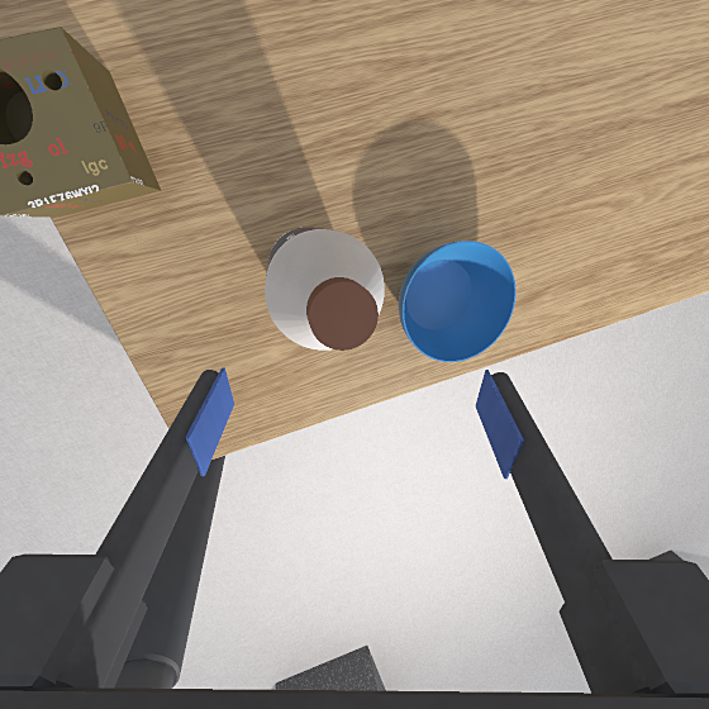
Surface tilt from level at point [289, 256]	59 deg
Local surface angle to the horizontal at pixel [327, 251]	59 deg
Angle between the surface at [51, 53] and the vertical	90 deg
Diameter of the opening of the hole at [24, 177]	8 mm
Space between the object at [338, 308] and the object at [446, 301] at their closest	43 mm
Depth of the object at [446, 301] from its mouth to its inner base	42 mm
